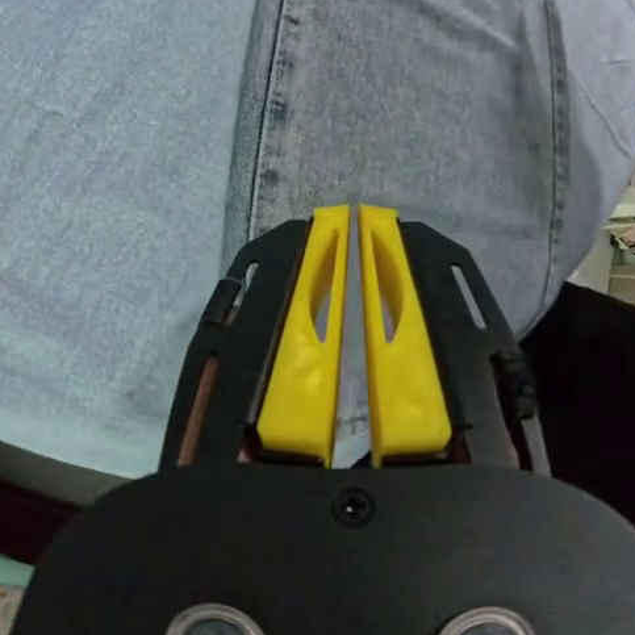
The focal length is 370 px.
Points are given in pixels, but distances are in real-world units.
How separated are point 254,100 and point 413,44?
4.72 inches

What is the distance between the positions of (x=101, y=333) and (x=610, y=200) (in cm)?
47.4

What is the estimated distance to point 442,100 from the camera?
8.24 inches

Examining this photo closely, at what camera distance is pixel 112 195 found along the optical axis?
0.158 m

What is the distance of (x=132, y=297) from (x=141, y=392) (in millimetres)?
50

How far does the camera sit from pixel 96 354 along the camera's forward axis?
0.172m

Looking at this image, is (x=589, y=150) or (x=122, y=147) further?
(x=589, y=150)

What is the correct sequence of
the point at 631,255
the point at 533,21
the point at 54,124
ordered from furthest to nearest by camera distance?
the point at 631,255 → the point at 533,21 → the point at 54,124

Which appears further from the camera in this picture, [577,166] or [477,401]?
[577,166]

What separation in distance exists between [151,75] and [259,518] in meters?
0.191

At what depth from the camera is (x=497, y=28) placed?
0.705ft

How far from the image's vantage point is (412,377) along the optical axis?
0.250 ft

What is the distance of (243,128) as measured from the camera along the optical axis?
0.173 metres

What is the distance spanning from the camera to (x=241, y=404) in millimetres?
74

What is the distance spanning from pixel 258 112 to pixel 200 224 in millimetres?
66

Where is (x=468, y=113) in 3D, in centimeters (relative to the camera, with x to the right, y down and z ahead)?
(10.7, -13.9, 21.9)

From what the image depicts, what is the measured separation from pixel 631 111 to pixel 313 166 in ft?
1.518

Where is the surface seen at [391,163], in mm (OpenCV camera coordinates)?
(44, -90, 205)

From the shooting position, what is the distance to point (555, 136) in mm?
257

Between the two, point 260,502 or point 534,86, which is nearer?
point 260,502

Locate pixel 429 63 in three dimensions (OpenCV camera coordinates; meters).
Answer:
(0.074, -0.166, 0.200)

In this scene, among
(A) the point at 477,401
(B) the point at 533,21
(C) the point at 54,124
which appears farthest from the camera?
(B) the point at 533,21

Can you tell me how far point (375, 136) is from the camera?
0.197m
